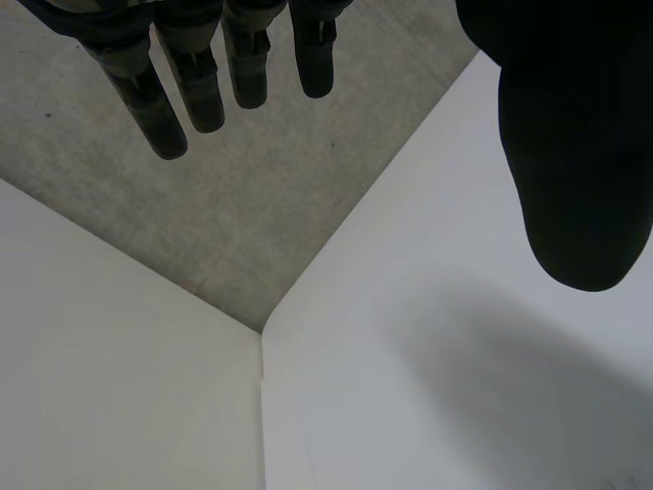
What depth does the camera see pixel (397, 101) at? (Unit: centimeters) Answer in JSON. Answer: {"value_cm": 68.1}
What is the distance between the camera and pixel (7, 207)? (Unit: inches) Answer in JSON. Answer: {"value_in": 21.9}
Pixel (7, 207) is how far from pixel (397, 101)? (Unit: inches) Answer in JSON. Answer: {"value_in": 24.1}
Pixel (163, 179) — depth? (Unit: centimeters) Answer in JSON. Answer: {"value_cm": 64.9}
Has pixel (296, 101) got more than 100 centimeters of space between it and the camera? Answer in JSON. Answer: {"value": false}
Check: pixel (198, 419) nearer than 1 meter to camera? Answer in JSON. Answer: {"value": true}
